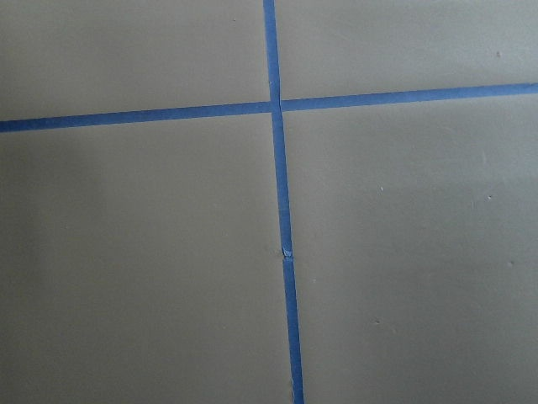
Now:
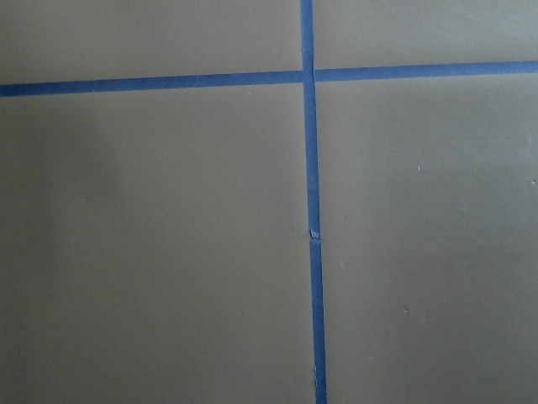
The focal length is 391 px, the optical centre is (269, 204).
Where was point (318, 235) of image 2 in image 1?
[290, 253]
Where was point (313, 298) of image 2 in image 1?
[288, 314]
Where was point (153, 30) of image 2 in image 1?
[130, 68]
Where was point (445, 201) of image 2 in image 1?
[408, 218]
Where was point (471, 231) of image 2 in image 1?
[433, 246]
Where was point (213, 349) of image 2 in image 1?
[194, 366]
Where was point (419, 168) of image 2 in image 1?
[383, 188]
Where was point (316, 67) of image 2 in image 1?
[283, 98]
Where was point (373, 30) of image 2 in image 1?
[334, 63]
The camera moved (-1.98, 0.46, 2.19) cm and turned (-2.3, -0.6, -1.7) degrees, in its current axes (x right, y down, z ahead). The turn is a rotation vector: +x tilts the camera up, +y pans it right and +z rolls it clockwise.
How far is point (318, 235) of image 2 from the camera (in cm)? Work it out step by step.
In image 1: (290, 253)
Lens distortion: small
With the camera's turn undone = (290, 253) rotated by (2.3, 0.6, 1.7) degrees = (293, 238)
Shift in x = 293 - 318 = -25 px
Pixels from centre = 293 - 269 = 24 px
Depth = (focal length * move right - pixels from centre * move ahead) / shift = (391 * (-1.98) - 24 * 2.19) / (-25) = (-774.18 - 52.56) / (-25) = -826.74 / (-25) = 33.1 cm
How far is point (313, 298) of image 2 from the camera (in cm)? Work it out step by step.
In image 1: (288, 314)
Lens distortion: small
With the camera's turn undone = (288, 314) rotated by (2.3, 0.6, 1.7) degrees = (289, 298)
Shift in x = 289 - 313 = -24 px
Pixels from centre = 289 - 269 = 20 px
Depth = (focal length * move right - pixels from centre * move ahead) / shift = (391 * (-1.98) - 20 * 2.19) / (-24) = (-774.18 - 43.8) / (-24) = -817.98 / (-24) = 34.1 cm
